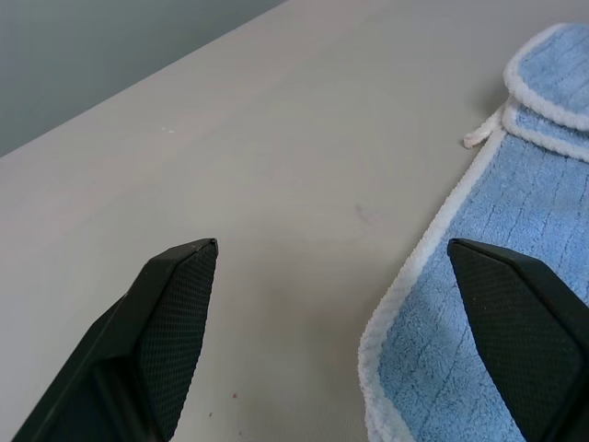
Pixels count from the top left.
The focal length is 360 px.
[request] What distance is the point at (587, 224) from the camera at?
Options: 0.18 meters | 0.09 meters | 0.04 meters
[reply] 0.18 meters
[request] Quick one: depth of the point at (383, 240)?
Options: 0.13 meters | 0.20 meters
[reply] 0.20 meters
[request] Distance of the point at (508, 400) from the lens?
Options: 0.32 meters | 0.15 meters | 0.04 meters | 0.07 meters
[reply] 0.07 meters
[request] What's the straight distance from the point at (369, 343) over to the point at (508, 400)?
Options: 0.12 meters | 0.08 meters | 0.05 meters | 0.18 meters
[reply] 0.08 meters
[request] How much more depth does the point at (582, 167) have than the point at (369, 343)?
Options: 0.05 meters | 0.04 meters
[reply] 0.05 meters
